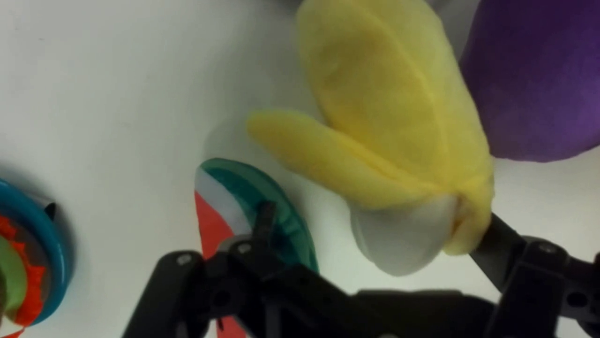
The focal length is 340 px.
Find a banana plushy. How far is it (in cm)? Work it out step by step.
Pixel: (396, 154)
Edges: (324, 186), (455, 61)
Span in the image = sqrt((455 - 324)^2 + (186 - 61)^2) = 181 px
Real span ≈ 6.1 cm
Depth = focal length * real span / span in the image = 340 * 6.1 / 181 = 11.5 cm
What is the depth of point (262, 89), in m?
0.170
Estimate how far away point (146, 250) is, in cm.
19.7
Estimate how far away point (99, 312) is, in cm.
21.0
